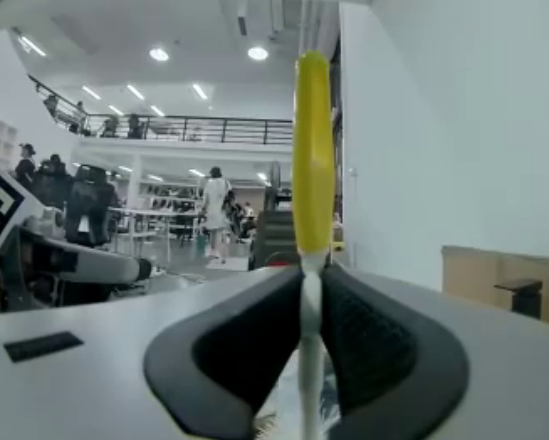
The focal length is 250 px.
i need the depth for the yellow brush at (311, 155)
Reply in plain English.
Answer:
The yellow brush at (311, 155) is at a depth of 9 cm.
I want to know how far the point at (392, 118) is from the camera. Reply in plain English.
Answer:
The distance between the camera and the point at (392, 118) comes out to 124 cm.
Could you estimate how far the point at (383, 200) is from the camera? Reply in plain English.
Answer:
From where the picture was taken, the point at (383, 200) is about 147 cm away.
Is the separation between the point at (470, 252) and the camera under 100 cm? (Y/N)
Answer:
Y
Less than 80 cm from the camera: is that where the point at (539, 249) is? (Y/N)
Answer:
Y
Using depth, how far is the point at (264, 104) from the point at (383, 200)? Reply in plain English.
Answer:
Measured in 3D, the distance from the point at (264, 104) to the point at (383, 200) is 582 cm.
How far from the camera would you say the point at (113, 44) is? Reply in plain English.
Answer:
Along the camera's viewing axis, the point at (113, 44) is 524 cm out.
